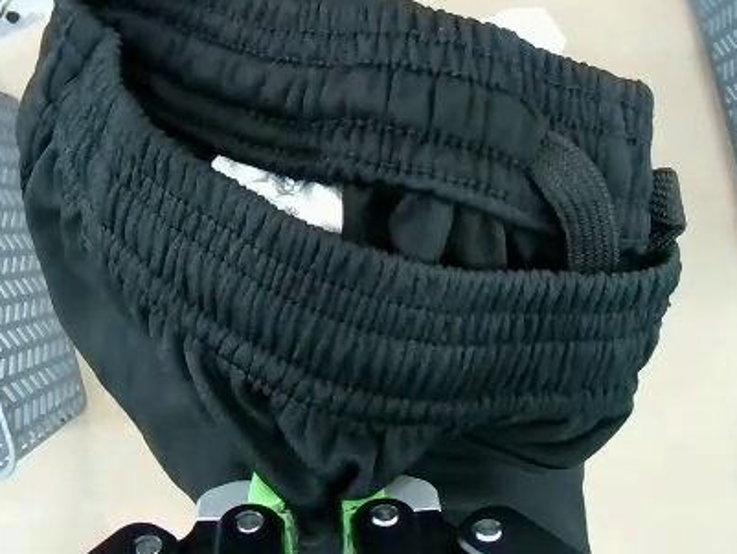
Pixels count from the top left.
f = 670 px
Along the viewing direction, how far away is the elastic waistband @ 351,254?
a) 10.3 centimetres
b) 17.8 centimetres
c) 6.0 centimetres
a)
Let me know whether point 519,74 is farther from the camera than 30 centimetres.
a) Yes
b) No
b)
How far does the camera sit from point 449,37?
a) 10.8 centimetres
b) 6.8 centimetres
a)
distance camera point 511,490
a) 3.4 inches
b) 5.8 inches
b)
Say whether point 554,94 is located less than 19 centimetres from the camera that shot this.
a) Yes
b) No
a)
